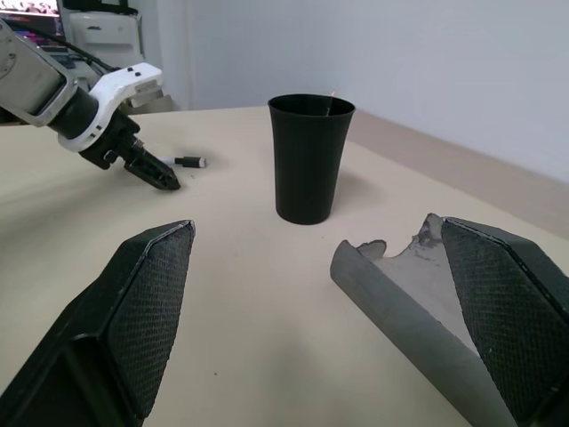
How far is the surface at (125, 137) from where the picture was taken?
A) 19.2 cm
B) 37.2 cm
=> B
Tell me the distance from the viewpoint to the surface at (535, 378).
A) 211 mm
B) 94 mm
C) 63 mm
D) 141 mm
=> C
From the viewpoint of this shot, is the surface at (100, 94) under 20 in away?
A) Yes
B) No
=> A
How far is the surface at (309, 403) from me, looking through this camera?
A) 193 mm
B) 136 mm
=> A
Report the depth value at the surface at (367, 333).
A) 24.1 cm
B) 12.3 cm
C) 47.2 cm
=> A
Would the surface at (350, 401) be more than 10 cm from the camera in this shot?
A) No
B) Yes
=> B
